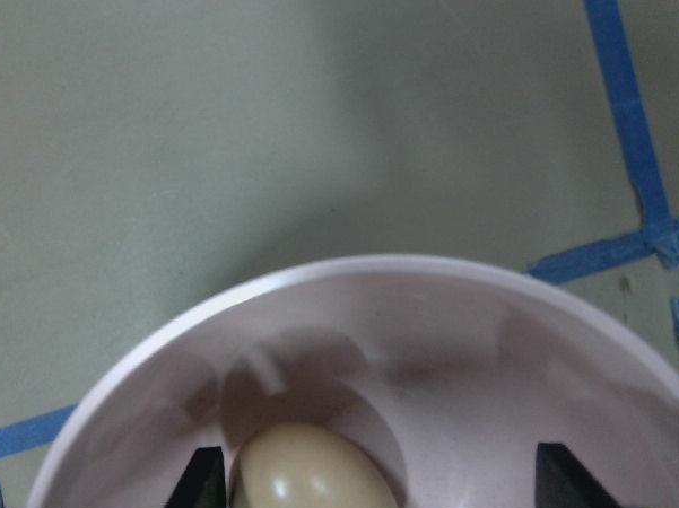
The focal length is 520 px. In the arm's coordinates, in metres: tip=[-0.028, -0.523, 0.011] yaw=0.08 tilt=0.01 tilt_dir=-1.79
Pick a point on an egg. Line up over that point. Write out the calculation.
Egg: at (316, 484)
Where the gripper would land: (375, 460)
Error right in the picture ≈ -0.018 m
Error up in the picture ≈ 0.003 m
Picture right, in the arm's axes = (cos(yaw), sin(yaw)) = (cos(0.08), sin(0.08)) = (0.997, 0.080)
Picture up, in the arm's axes = (-sin(yaw), cos(yaw)) = (-0.080, 0.997)
Move = error right × picture right + error up × picture up = -0.018 × (0.997, 0.080) + 0.003 × (-0.080, 0.997) = (-0.018, 0.002) m
Target = tip + move = (-0.028, -0.523) + (-0.018, 0.002) = (-0.046, -0.521) m
Length of the move = √((-0.018)² + 0.002²) = 0.018 m
Already lined up (within 0.02 m)? 0.018 < 0.02, so yes
